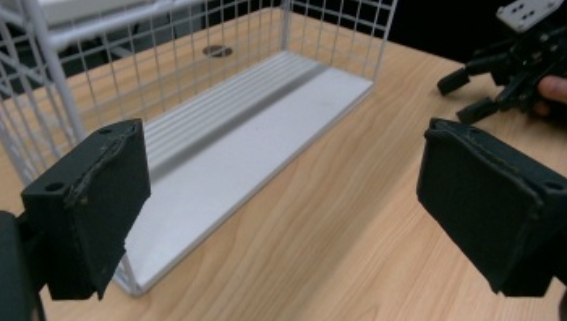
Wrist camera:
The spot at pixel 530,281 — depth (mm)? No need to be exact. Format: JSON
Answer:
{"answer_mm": 77}
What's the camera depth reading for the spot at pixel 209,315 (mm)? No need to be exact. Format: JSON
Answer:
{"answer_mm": 243}
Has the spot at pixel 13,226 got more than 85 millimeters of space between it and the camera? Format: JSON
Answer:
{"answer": false}
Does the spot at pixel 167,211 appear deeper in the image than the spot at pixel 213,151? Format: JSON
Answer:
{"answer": false}
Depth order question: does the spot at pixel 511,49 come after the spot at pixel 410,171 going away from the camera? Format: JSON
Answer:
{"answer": true}
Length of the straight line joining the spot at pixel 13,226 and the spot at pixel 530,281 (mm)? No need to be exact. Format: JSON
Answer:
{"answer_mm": 103}
